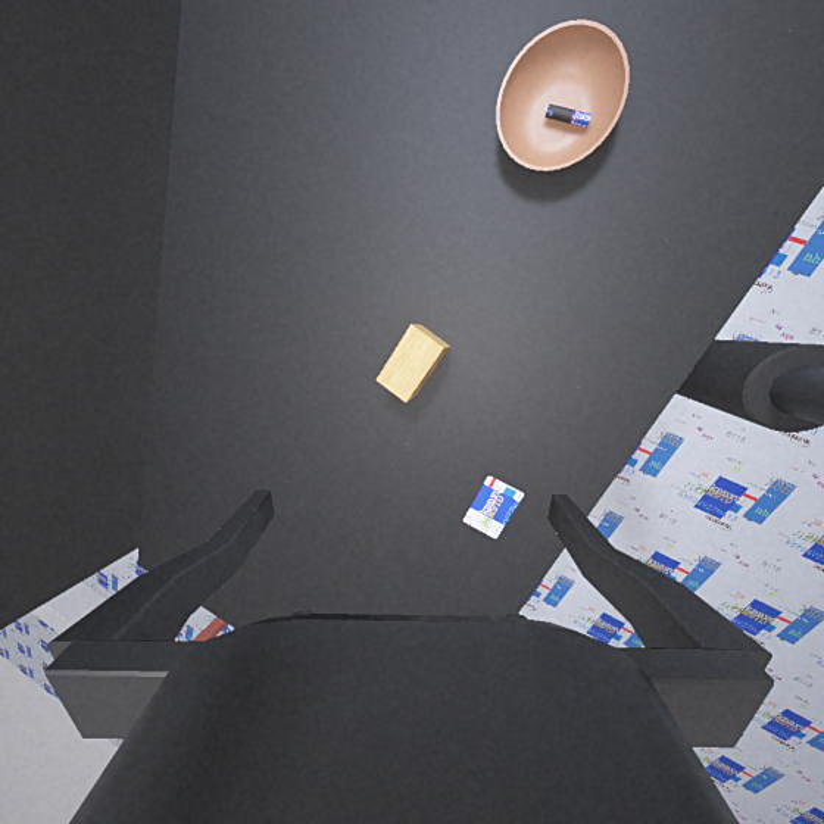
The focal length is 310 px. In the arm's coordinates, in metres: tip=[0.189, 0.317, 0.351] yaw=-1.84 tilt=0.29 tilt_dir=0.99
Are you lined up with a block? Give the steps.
Block: pixel (412, 362)
Where the gripper would land: (478, 378)
Error right in the image ≈ -0.078 m
Error up in the image ≈ 0.023 m
Image right, in the arm's axes = (cos(yaw), sin(yaw)) = (cos(-1.84), sin(-1.84)) = (-0.266, -0.964)
Image up, in the arm's axes = (-sin(yaw), cos(yaw)) = (0.964, -0.266)
Move = error right × image right + error up × image up = -0.078 × (-0.266, -0.964) + 0.023 × (0.964, -0.266) = (0.043, 0.069) m
Target = tip + move = (0.189, 0.317) + (0.043, 0.069) = (0.232, 0.386) m
Length of the move = √(0.043² + 0.069²) = 0.081 m
Lined up (within 0.02 m)? 0.081 ≥ 0.02, so no
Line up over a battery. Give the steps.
Battery: pixel (568, 115)
Where the gripper would land: (478, 378)
Error right in the image ≈ 0.072 m
Error up in the image ≈ 0.269 m
Image right, in the arm's axes = (cos(yaw), sin(yaw)) = (cos(-1.84), sin(-1.84)) = (-0.266, -0.964)
Image up, in the arm's axes = (-sin(yaw), cos(yaw)) = (0.964, -0.266)
Move = error right × image right + error up × image up = 0.072 × (-0.266, -0.964) + 0.269 × (0.964, -0.266) = (0.240, -0.141) m
Target = tip + move = (0.189, 0.317) + (0.240, -0.141) = (0.429, 0.176) m
Length of the move = √(0.240² + (-0.141)²) = 0.278 m
Lined up before moving (within 0.02 m)? 0.278 ≥ 0.02, so no
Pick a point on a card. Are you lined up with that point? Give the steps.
Card: pixel (493, 506)
Where the gripper would land: (478, 378)
Error right in the image ≈ 0.033 m
Error up in the image ≈ -0.186 m
Image right, in the arm's axes = (cos(yaw), sin(yaw)) = (cos(-1.84), sin(-1.84)) = (-0.266, -0.964)
Image up, in the arm's axes = (-sin(yaw), cos(yaw)) = (0.964, -0.266)
Move = error right × image right + error up × image up = 0.033 × (-0.266, -0.964) + (-0.186) × (0.964, -0.266) = (-0.188, 0.018) m
Target = tip + move = (0.189, 0.317) + (-0.188, 0.018) = (0.001, 0.335) m
Length of the move = √((-0.188)² + 0.018²) = 0.189 m
Lined up (within 0.02 m)? 0.189 ≥ 0.02, so no
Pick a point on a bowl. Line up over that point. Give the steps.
Bowl: pixel (564, 80)
Where the gripper would land: (478, 378)
Error right in the image ≈ 0.065 m
Error up in the image ≈ 0.306 m
Image right, in the arm's axes = (cos(yaw), sin(yaw)) = (cos(-1.84), sin(-1.84)) = (-0.266, -0.964)
Image up, in the arm's axes = (-sin(yaw), cos(yaw)) = (0.964, -0.266)
Move = error right × image right + error up × image up = 0.065 × (-0.266, -0.964) + 0.306 × (0.964, -0.266) = (0.278, -0.144) m
Target = tip + move = (0.189, 0.317) + (0.278, -0.144) = (0.467, 0.173) m
Length of the move = √(0.278² + (-0.144)²) = 0.313 m
Lined up before moving (within 0.02 m)? 0.313 ≥ 0.02, so no
